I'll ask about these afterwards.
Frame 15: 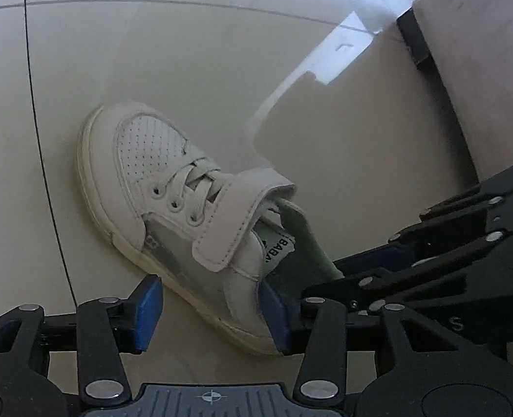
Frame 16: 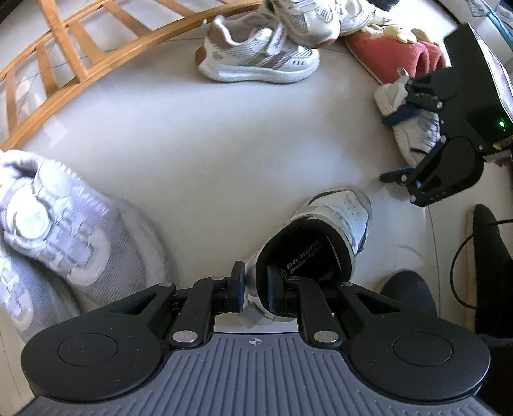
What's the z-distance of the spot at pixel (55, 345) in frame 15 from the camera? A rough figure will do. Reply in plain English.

That's 8 cm.

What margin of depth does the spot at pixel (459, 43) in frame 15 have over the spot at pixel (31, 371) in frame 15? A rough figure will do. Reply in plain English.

The spot at pixel (459, 43) in frame 15 sits 38 cm further back.

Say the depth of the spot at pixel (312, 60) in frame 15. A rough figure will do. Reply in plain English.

Somewhere near 37 cm.

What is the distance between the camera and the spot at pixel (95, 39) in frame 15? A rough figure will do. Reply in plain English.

24 cm.

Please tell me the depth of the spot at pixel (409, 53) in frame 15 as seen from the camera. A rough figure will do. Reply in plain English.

The depth is 52 cm.

